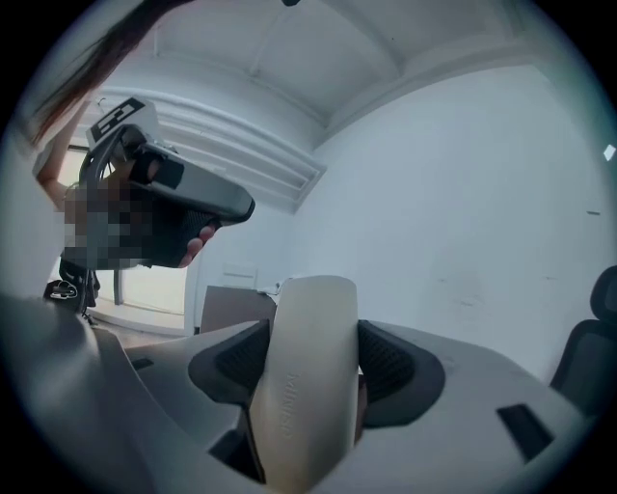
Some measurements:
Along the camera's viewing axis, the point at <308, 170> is 1.742 m out.
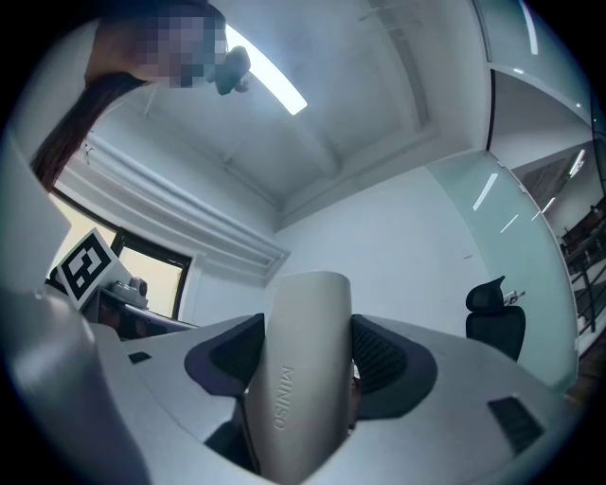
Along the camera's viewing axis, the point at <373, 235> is 1.528 m out.
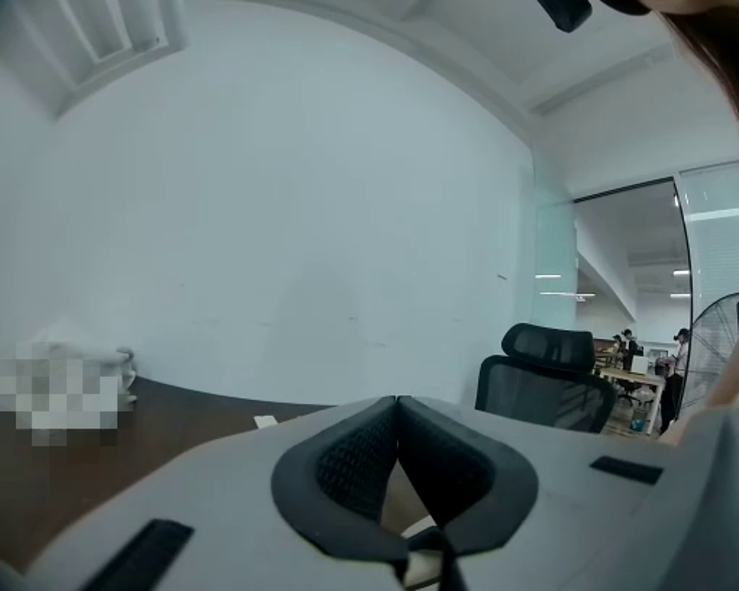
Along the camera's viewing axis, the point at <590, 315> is 3.877 m out.
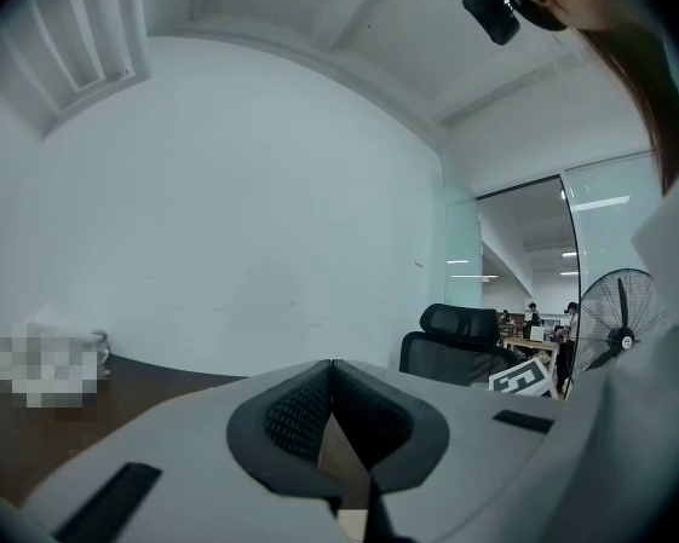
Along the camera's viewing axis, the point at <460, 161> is 2.080 m out.
